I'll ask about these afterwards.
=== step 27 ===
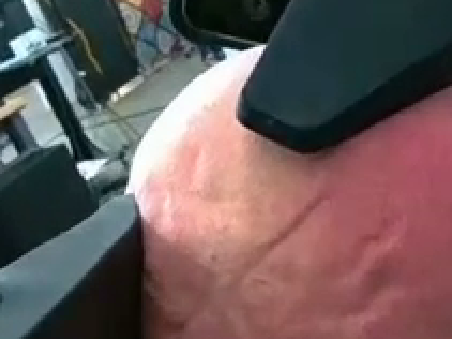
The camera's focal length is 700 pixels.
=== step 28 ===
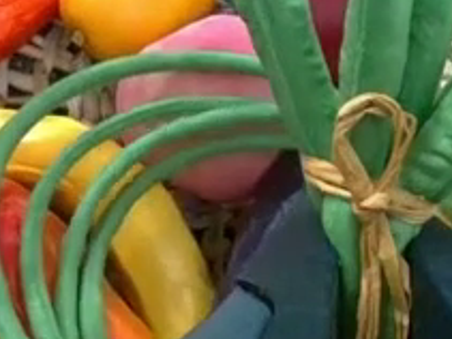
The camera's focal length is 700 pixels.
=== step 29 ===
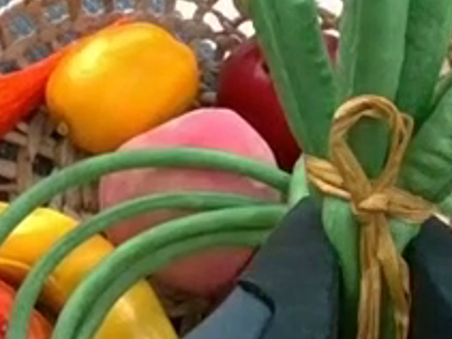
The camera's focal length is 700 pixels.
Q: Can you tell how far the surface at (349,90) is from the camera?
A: It's roughly 88 mm from the lens.
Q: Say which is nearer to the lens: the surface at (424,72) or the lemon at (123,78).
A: Pretty sure it's the surface at (424,72).
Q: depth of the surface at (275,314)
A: I'd estimate 69 mm.
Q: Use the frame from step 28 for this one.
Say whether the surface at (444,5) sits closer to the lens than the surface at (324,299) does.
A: No
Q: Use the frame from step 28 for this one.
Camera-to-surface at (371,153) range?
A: It's about 92 mm away.
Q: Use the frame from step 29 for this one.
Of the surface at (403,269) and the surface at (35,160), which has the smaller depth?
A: It looks like the surface at (403,269) is nearer.
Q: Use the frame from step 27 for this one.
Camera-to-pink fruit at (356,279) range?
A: 85 mm.
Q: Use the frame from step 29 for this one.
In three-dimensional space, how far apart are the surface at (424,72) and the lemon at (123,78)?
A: Approximately 222 mm.
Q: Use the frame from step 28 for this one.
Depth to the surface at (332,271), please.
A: The depth is 79 mm.
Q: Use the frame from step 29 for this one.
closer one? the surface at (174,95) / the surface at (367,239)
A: The surface at (367,239), I think.
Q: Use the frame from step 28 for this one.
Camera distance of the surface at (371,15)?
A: Estimated at 89 mm.
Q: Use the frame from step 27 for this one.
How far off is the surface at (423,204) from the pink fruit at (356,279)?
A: That's roughly 13 mm.
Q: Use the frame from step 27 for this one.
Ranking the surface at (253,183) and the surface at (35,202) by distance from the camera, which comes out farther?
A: The surface at (35,202), it's more distant.
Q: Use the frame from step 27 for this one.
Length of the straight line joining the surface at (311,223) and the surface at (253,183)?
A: Around 10 mm, point to point.
